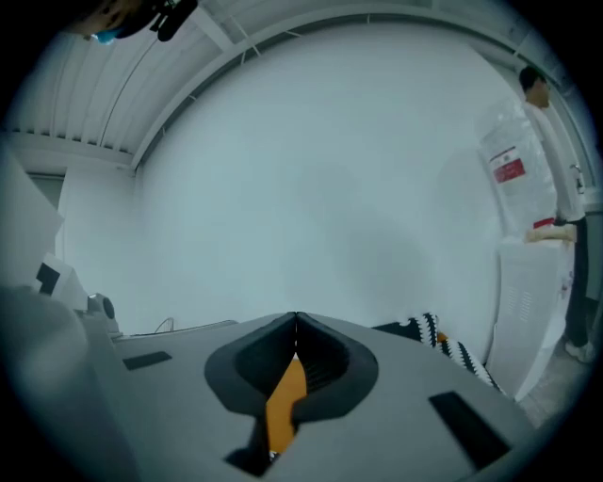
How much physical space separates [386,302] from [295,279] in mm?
370

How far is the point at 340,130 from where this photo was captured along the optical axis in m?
0.50

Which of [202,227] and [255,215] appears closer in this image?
[255,215]

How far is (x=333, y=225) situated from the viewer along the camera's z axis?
52.6 cm

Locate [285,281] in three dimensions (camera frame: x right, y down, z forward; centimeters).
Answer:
(-6.5, 16.4, 59.2)

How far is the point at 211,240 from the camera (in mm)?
726

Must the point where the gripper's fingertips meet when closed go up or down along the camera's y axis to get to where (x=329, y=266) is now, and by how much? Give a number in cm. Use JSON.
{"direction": "down", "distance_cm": 4.0}

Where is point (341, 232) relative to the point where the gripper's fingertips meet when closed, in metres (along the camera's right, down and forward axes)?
(0.161, -0.088, 0.411)

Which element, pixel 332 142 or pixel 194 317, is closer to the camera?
pixel 332 142

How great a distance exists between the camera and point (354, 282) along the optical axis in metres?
0.50

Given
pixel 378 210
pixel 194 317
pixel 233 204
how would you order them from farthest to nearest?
1. pixel 194 317
2. pixel 233 204
3. pixel 378 210

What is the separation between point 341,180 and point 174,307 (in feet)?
4.94

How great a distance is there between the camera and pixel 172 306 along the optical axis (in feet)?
3.02

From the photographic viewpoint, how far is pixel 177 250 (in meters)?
0.84

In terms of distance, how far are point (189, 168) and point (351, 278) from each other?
1.22 meters

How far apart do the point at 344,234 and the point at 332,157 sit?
316mm

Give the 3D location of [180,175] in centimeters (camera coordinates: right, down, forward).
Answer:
(-90.7, -50.9, 83.4)

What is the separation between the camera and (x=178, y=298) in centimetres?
87.7

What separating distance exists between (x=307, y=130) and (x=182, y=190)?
0.93 m

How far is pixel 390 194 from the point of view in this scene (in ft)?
1.50

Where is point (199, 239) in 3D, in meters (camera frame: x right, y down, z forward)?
(-0.612, -0.018, 0.761)

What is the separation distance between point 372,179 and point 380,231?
196 millimetres

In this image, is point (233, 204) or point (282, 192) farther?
point (233, 204)

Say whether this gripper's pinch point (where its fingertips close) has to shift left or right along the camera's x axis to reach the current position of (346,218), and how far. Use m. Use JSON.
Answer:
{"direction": "right", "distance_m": 0.178}

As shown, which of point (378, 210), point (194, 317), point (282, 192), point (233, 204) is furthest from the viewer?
point (194, 317)

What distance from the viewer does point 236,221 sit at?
666 mm

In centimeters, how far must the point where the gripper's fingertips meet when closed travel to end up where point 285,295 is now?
51.9
